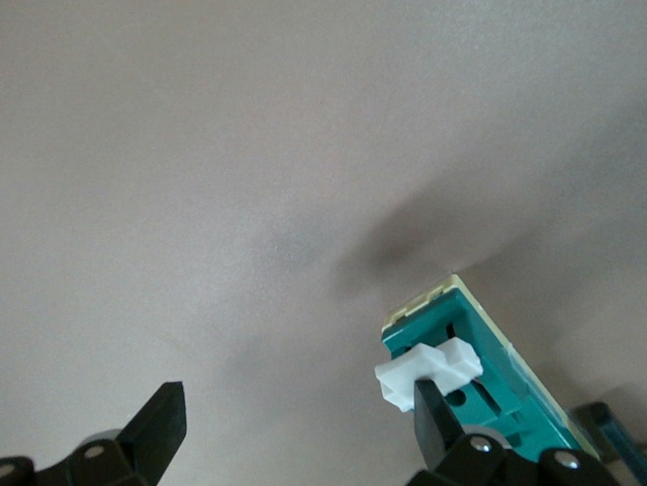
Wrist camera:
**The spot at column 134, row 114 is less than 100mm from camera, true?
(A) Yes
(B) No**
(B)

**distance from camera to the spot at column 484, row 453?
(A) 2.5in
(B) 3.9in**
(B)

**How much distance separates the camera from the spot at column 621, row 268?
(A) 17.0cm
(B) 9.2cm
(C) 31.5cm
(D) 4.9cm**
(A)

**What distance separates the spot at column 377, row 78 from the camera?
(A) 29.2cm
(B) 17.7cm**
(B)

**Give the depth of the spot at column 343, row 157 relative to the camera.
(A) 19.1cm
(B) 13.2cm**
(A)

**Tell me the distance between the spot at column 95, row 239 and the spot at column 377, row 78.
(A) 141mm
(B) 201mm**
(B)

